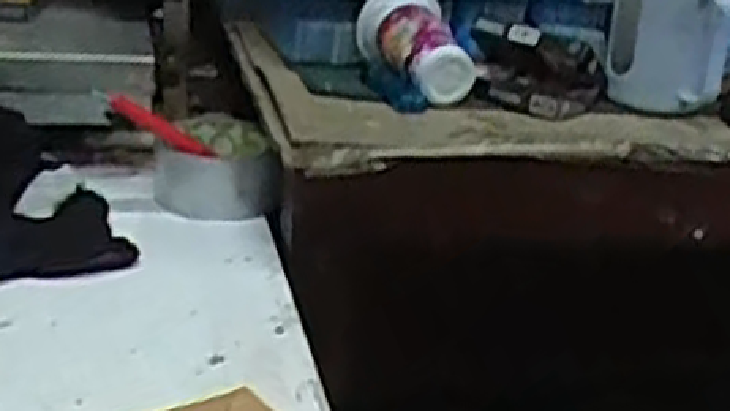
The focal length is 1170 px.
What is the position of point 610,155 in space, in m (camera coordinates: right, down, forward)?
(0.165, -0.034, 0.777)

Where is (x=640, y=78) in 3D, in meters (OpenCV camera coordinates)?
(0.209, -0.097, 0.879)

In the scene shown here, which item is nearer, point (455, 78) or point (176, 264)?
point (176, 264)

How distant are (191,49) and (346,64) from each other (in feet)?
0.464

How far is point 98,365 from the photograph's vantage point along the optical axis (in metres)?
0.635

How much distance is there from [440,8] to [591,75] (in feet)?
0.419

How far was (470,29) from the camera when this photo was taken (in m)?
0.937

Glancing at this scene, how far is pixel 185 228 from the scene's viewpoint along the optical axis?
2.690 feet

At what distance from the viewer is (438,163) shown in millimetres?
752

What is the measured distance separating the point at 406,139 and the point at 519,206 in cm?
9.4

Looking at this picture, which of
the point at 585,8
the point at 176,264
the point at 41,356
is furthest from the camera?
the point at 585,8

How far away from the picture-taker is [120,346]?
2.147ft

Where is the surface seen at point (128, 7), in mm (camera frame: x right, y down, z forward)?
(-203, -171, 1031)

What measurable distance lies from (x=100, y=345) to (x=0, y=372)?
5.2 cm

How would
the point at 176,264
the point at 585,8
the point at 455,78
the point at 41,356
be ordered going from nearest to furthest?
the point at 41,356
the point at 176,264
the point at 455,78
the point at 585,8

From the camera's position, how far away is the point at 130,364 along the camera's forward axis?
640 mm

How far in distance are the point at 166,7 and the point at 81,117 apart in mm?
106

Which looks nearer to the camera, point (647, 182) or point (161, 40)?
point (647, 182)

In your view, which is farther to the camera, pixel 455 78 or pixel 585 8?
pixel 585 8

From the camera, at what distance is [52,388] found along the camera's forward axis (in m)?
0.623

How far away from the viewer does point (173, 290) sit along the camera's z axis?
2.336 ft

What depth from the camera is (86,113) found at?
907 mm

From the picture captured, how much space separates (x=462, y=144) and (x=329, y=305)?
0.146 metres
